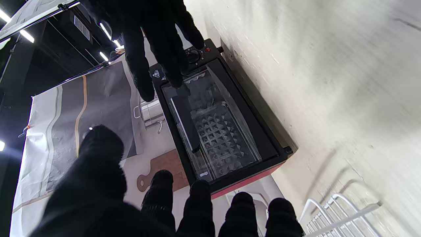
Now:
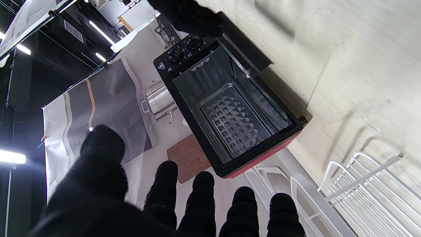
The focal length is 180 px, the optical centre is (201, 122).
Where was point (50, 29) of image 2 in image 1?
[59, 21]
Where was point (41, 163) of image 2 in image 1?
[20, 152]
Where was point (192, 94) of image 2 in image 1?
[182, 108]
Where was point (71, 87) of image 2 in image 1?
[67, 81]
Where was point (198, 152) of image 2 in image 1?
[182, 167]
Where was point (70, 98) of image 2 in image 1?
[63, 91]
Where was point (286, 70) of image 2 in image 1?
[277, 99]
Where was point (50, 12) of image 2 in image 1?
[59, 5]
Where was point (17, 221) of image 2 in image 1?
out of view
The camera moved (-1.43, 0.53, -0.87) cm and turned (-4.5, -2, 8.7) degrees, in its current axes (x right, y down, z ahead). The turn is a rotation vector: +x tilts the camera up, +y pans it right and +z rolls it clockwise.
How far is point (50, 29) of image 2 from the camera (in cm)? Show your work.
Match in image 1: (59, 21)
Lens distortion: small
With the camera's turn undone = (59, 21) rotated by (4.5, 2, -8.7) degrees = (48, 28)
Disparity in x = 48 − 50 = -2 px, too small to triangulate
Depth ≈ 320.2 cm
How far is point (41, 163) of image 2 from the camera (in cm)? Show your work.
Match in image 1: (20, 152)
Lens distortion: small
With the camera's turn undone = (20, 152) rotated by (4.5, 2, -8.7) degrees = (40, 162)
Disparity in x = 40 − 41 = -1 px, too small to triangulate
Depth ≈ 256.4 cm
